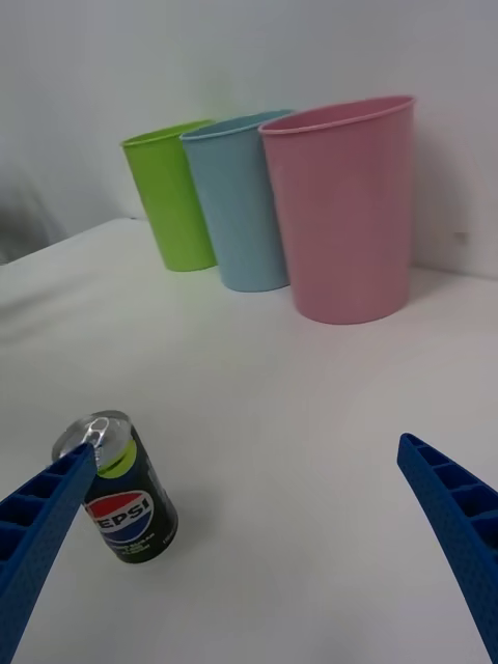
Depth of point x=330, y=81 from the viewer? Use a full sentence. The distance from the camera to point x=330, y=81 comes out to 526 mm.
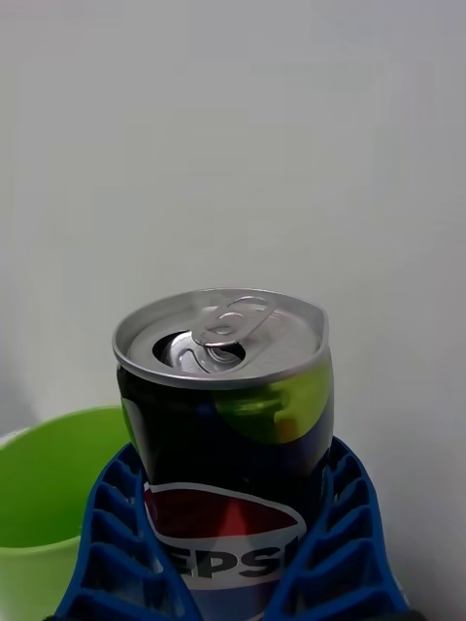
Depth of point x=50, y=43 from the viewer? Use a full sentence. The distance from the camera to point x=50, y=43 comes out to 339 mm.
